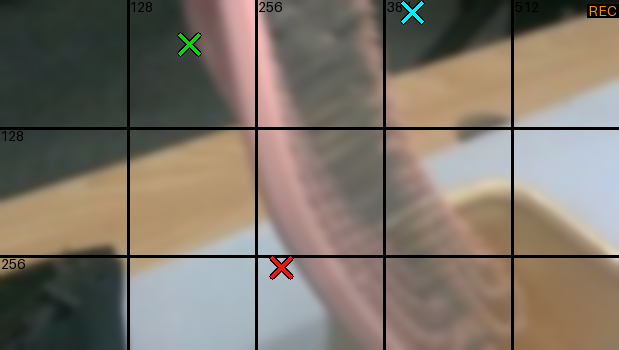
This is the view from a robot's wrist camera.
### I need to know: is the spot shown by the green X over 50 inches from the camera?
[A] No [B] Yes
[B] Yes

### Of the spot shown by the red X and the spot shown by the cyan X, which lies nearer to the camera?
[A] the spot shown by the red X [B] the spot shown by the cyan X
[A] the spot shown by the red X

